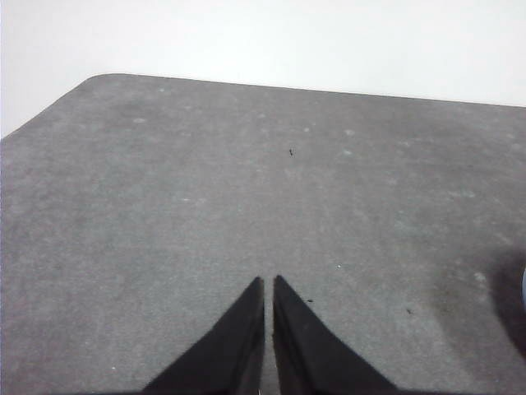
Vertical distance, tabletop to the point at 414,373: 0.00 m
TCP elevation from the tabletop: 0.12 m
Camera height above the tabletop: 0.21 m
